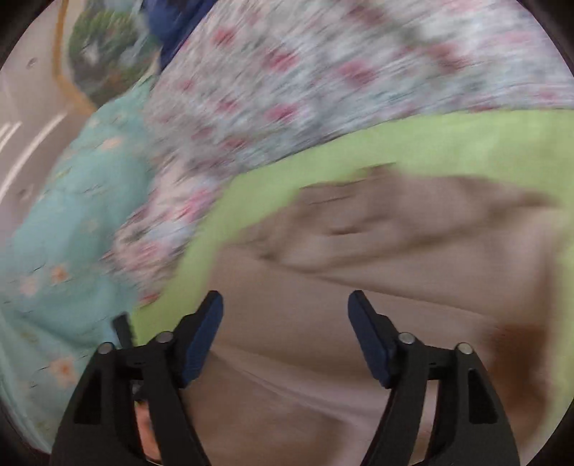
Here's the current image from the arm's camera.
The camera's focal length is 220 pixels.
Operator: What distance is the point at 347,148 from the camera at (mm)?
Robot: 316mm
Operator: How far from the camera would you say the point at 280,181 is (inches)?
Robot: 15.4in
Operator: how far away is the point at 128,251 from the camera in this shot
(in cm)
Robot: 49.4cm
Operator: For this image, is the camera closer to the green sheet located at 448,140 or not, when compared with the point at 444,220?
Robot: no
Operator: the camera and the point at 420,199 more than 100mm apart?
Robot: yes
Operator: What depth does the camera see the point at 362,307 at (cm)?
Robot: 9.5cm
